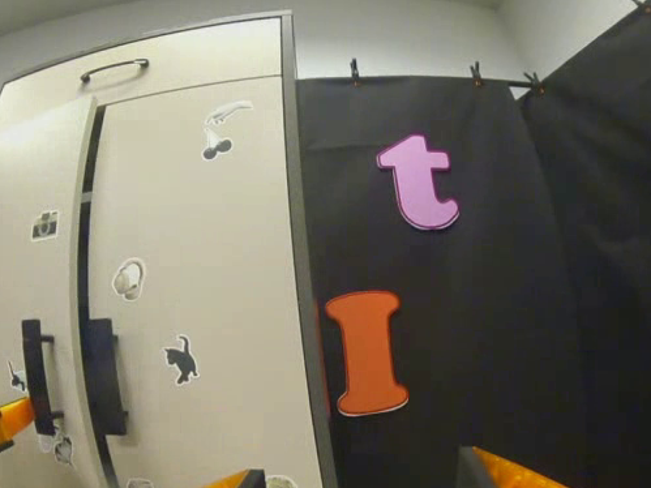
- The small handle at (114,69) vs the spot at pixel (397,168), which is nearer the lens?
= small handle at (114,69)
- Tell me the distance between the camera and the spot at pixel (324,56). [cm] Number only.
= 166.7
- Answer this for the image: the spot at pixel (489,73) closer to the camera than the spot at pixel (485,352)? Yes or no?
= No.
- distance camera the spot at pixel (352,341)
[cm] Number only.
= 91.6
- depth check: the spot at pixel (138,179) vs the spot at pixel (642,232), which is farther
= spot at pixel (642,232)
